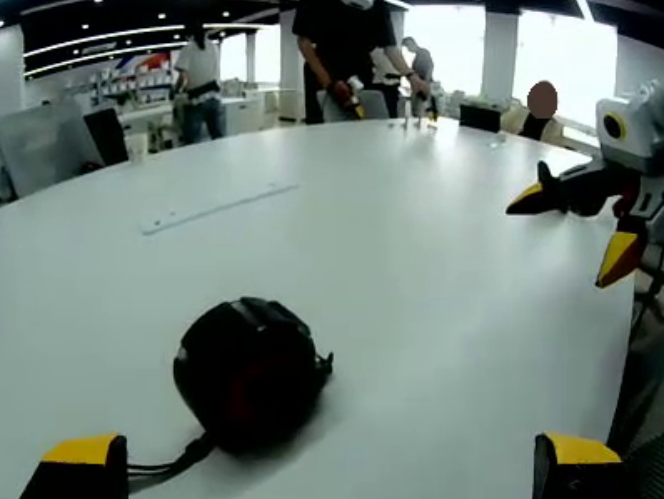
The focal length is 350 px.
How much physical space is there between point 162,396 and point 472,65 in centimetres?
625.5

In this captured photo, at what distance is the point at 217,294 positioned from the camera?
0.35m

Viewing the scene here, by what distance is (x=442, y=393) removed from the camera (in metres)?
0.24

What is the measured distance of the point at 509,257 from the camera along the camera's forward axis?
0.44m

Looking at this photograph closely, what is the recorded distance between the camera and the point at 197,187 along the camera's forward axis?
671mm

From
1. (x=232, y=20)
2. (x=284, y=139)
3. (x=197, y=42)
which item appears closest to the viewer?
(x=284, y=139)

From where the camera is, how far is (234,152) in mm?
956

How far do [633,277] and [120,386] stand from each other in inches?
26.05

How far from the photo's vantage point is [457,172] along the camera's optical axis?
0.82m

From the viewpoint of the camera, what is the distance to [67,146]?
0.98 m

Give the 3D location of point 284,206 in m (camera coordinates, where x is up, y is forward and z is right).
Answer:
(0.072, 0.574, -0.078)

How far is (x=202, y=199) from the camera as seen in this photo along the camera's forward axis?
23.95 inches

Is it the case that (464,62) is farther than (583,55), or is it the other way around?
(464,62)

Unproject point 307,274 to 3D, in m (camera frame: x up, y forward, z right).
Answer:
(-0.028, 0.391, -0.027)

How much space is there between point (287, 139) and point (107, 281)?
34.11 inches

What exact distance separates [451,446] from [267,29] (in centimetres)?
722.9

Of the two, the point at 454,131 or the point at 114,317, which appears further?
the point at 454,131

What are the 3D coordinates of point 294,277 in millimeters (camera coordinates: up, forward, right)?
(-31, 385, -41)

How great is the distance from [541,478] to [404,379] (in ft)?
0.61

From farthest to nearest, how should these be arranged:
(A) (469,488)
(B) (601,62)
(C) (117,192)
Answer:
(B) (601,62) → (C) (117,192) → (A) (469,488)

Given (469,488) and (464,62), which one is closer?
(469,488)

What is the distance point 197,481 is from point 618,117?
1.382ft

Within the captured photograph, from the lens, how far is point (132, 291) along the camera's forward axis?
1.158 feet
